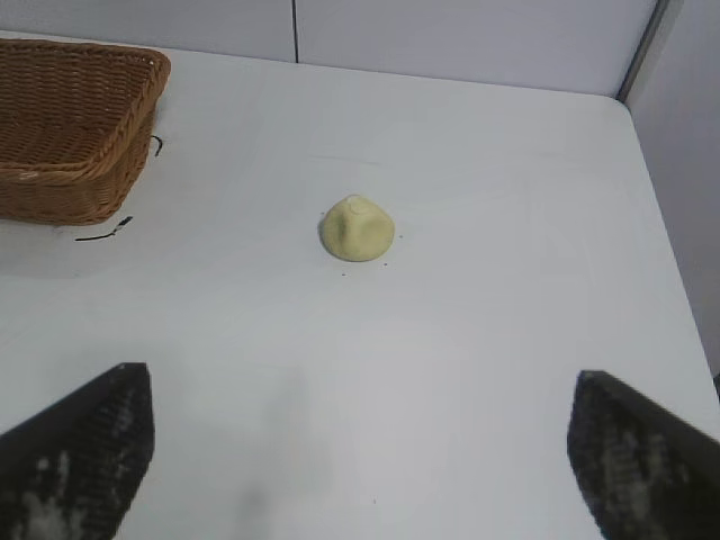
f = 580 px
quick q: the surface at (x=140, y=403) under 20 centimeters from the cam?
yes
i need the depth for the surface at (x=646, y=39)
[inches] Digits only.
24.2
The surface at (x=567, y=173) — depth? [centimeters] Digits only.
56.6
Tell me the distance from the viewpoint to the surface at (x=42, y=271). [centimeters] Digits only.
45.3
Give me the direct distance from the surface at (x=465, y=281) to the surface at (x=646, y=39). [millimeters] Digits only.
364
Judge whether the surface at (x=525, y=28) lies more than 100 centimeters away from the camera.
no
